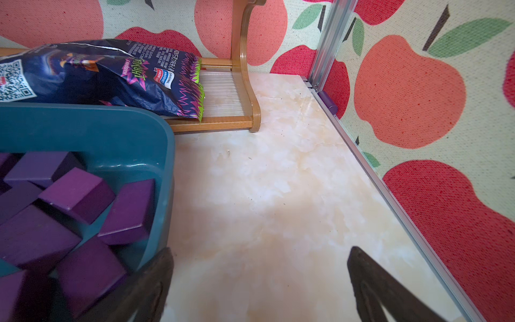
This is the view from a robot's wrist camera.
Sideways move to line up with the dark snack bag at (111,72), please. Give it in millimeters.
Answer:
That's 143 mm left.
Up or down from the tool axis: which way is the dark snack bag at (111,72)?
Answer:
You'd move up.
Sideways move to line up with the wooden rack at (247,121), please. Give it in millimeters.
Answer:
That's 17 mm left.
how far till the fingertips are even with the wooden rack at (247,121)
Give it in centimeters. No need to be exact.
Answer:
Around 17 cm to go.
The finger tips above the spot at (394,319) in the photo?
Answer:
Yes.
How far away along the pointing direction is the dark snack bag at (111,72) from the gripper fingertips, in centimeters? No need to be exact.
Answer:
Estimated 12 cm.
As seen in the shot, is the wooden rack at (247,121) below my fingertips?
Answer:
No.
